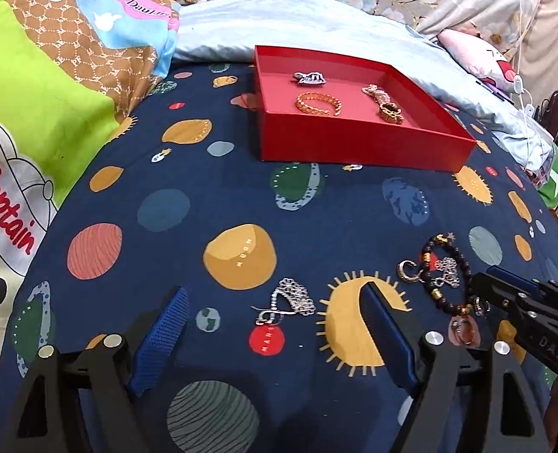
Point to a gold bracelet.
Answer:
(319, 104)

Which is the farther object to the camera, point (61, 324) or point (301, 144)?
point (301, 144)

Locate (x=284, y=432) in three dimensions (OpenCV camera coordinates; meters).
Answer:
(0.004, 0.107, 0.104)

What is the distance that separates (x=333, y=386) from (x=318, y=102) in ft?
1.03

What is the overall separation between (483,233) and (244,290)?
0.24 m

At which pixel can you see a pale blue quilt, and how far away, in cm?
(314, 28), 52.9 cm

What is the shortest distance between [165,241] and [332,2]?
3.996 ft

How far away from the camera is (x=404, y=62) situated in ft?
1.52

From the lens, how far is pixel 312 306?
0.15 metres

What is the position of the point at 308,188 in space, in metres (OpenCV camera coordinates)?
(0.025, -0.031, 0.211)

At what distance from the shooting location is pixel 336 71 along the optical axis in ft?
1.21

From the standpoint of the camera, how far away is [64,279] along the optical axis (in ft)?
0.44

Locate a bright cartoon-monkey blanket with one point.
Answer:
(17, 87)

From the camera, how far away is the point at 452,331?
14.6 centimetres

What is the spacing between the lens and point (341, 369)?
0.13 m

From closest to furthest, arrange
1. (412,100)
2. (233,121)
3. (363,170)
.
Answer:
(363,170), (233,121), (412,100)

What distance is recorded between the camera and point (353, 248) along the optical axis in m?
0.18

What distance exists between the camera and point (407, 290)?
16.5 cm

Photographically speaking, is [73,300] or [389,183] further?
[389,183]

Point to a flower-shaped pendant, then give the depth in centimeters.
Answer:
(290, 302), 15.0 centimeters

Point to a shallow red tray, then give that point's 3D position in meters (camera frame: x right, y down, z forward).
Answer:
(356,139), at (0.068, -0.075, 0.212)

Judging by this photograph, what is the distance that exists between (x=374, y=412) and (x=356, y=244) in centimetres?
11.6
